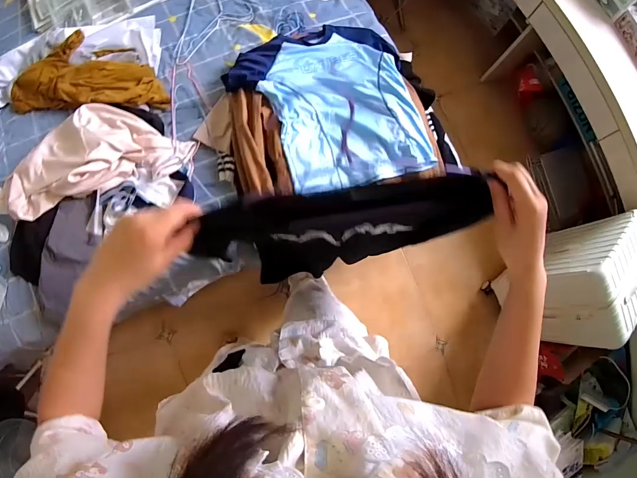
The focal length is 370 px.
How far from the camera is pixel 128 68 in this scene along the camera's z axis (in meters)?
0.93

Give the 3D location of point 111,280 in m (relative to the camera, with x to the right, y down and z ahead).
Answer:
(-0.196, 0.044, 0.311)

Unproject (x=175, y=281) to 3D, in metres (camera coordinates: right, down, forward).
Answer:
(-0.385, 0.121, 0.942)

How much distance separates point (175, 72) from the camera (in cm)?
99.5

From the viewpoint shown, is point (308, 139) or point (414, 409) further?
point (308, 139)

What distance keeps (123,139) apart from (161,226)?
73.2cm

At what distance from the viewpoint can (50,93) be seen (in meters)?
0.87

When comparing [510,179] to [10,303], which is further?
[10,303]

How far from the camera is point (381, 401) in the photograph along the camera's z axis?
30.4 centimetres

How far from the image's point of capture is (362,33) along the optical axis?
3.395ft

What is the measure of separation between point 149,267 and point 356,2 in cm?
120.5

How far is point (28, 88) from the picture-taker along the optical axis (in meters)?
0.87

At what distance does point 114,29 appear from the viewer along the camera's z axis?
0.92 meters

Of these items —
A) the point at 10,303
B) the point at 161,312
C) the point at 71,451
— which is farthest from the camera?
the point at 161,312

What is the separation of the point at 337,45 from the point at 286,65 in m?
0.18

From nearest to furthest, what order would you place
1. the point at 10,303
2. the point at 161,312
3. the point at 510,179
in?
the point at 510,179 < the point at 10,303 < the point at 161,312

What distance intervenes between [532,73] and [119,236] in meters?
2.04

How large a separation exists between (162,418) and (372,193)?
14.43 inches

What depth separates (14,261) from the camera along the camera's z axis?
826 millimetres

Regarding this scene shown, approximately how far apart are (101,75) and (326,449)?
1.15 m

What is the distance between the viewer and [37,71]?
2.771ft

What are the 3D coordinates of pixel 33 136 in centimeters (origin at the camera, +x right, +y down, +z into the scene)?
(-93.7, -32.8, 91.3)

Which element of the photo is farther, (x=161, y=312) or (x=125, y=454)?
(x=161, y=312)
